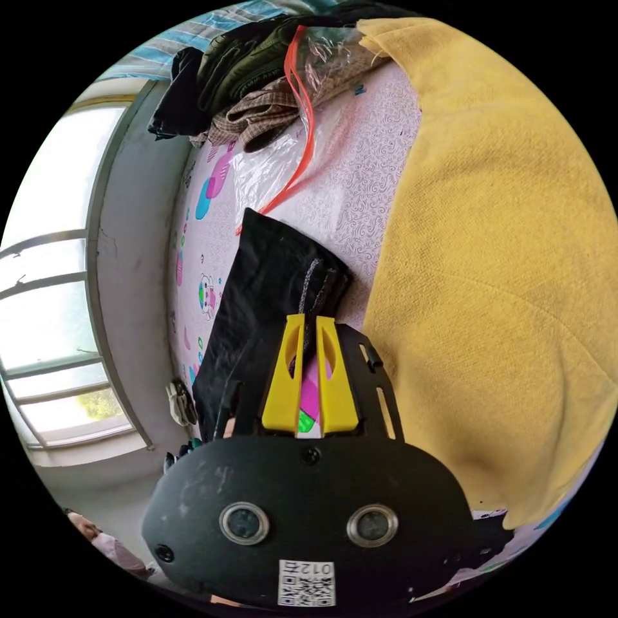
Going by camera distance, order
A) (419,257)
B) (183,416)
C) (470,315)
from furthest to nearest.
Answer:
(183,416), (419,257), (470,315)

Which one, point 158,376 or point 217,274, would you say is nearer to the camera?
point 217,274

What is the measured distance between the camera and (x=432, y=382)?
13.8cm

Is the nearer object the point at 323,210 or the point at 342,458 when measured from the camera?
the point at 342,458

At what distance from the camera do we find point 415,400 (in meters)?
0.15

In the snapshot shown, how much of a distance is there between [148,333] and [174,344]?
0.26 m

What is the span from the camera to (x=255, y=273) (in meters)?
0.31

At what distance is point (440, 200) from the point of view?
0.390 feet

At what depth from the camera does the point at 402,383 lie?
0.17 m

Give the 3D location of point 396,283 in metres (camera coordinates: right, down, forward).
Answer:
(0.083, -0.029, 0.160)

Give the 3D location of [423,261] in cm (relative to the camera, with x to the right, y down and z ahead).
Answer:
(10.1, -4.7, 13.9)

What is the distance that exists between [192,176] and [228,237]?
639 millimetres

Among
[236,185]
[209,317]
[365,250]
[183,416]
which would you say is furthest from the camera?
[183,416]

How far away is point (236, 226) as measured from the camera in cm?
35.9

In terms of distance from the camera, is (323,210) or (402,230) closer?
(402,230)

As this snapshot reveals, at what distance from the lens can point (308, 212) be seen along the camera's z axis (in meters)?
0.24

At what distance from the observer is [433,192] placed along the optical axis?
12.0 centimetres

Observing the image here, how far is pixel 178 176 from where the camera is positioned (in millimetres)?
695

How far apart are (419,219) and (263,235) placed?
0.784ft

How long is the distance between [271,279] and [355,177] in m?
0.20

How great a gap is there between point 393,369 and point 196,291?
2.092 ft

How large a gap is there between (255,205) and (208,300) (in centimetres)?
31.5

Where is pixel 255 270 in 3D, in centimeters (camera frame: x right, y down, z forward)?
(-9.8, -7.9, 30.8)
